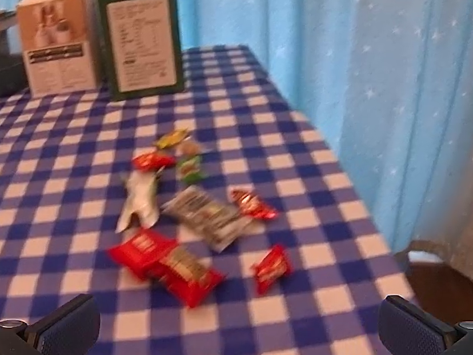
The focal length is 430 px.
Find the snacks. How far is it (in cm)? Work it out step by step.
Position in the image: (195, 224)
Edges: (194, 233), (219, 200)
Apparent span = sqrt((219 - 194)**2 + (233 - 200)**2) = 41 px
Real span ~ 4.2 cm
Distance = focal length * real span / apparent span = 430 * 4.2 / 41 = 44.0 cm
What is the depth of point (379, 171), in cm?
109.0
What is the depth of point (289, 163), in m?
0.518
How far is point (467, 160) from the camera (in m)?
1.117
